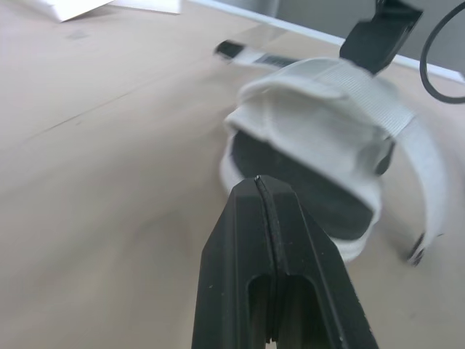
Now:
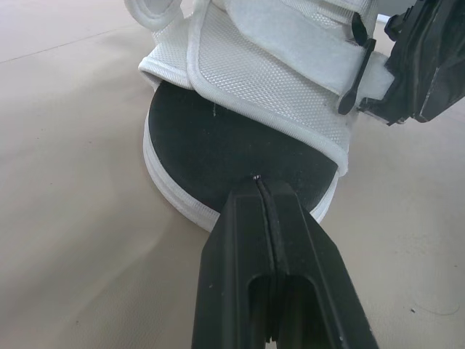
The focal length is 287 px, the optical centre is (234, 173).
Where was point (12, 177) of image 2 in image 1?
[90, 224]
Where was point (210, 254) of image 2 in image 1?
on the gripper
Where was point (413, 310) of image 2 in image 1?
out of view
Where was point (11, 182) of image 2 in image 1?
[90, 229]
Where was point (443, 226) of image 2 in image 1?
[455, 273]
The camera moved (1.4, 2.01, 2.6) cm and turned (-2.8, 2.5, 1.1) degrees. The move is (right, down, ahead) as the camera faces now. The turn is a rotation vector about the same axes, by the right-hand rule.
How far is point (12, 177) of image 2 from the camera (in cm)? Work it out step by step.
In image 1: (90, 224)
Lens distortion: small
Without the rotation = (90, 224) rotated by (2.8, -2.5, -1.1) degrees = (76, 214)
Parallax in x = 76 - 12 = 64 px
Pixels from centre = 76 - 234 = -158 px
Depth = (focal length · move right - pixels from centre · move ahead) / parallax = (287 · 1.4 - (-158) · 2.6) / 64 = (401.8 - (-410.8)) / 64 = 812.6 / 64 = 12.7 cm
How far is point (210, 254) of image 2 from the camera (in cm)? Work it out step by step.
In image 1: it moves with the camera, so can't triangulate
Depth ≈ 6.4 cm
